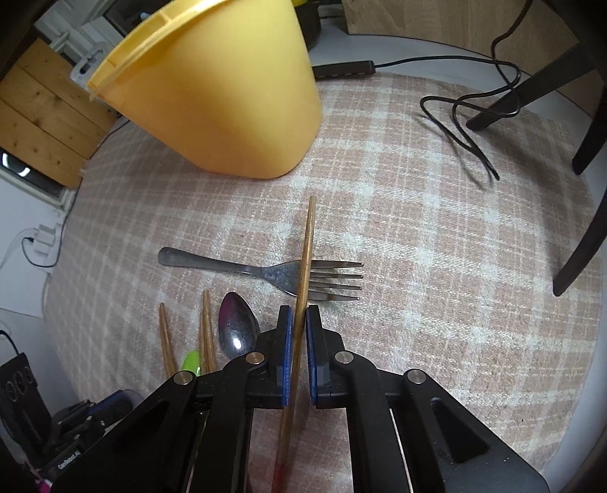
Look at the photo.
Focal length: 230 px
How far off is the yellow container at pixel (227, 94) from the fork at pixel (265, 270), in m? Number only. 0.108
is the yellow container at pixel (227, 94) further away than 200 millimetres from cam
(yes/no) no
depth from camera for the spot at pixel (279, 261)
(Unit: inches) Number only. 6.0
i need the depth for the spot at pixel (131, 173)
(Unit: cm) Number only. 25.7
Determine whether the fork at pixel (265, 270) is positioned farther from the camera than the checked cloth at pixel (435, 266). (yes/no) yes
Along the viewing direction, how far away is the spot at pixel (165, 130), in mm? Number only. 123
